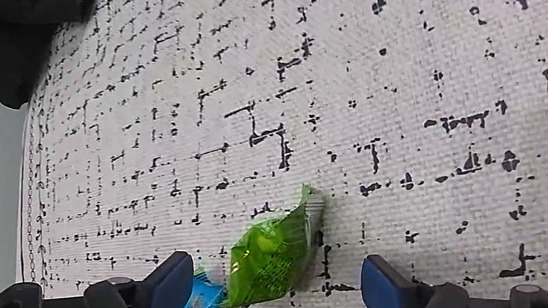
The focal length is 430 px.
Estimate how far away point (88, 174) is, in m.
0.344
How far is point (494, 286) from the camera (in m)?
0.129
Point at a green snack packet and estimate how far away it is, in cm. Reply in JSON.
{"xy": [271, 255], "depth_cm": 16.4}
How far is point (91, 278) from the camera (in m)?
0.319
